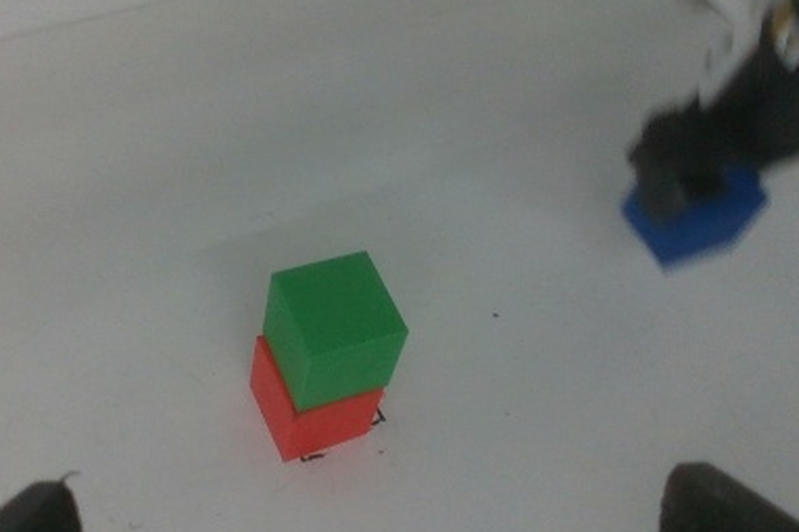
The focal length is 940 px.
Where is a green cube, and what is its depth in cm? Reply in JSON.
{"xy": [336, 330], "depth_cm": 41.5}
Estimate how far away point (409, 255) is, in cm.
57.8
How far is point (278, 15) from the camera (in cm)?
69.0
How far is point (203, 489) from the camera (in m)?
0.47
